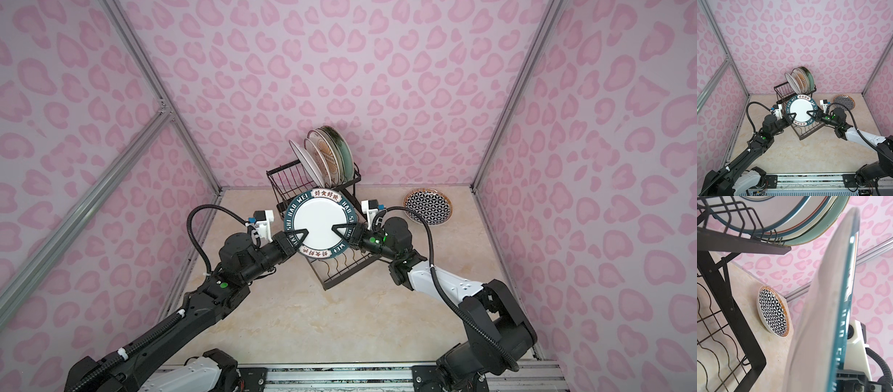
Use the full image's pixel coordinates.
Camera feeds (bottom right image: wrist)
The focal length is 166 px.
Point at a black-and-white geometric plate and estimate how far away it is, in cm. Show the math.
Location: (774, 311)
Edges: (767, 286), (778, 336)
Span in pixels = √((778 - 767)² + (336 - 286)²) = 51 px
True span ≈ 19.9 cm
Depth = focal length × true span / span in pixels = 166 × 19.9 / 51 = 64.8 cm
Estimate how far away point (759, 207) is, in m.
0.18
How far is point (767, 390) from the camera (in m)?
0.49
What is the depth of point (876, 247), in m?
0.76
